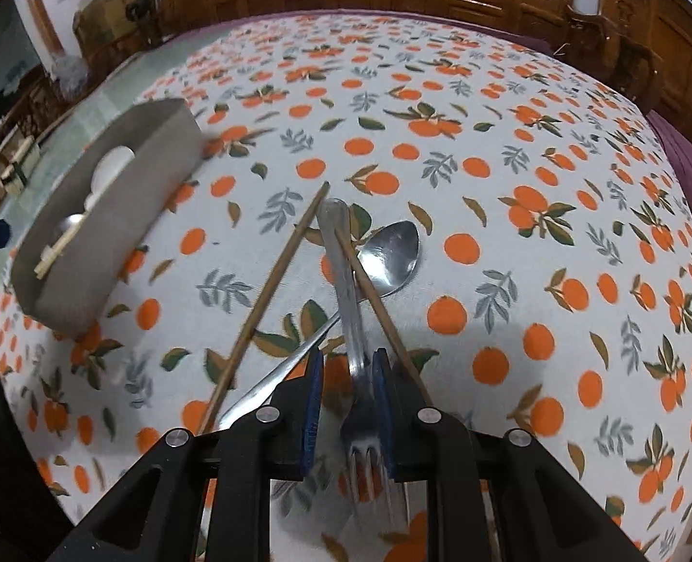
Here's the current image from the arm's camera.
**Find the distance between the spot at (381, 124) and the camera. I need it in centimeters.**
21.5 cm

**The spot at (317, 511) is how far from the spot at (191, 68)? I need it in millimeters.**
587 mm

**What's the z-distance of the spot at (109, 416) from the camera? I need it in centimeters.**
13.0 cm

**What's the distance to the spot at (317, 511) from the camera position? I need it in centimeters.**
10.6 cm

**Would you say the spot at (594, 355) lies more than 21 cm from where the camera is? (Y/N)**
N

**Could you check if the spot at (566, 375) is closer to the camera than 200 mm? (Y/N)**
Y

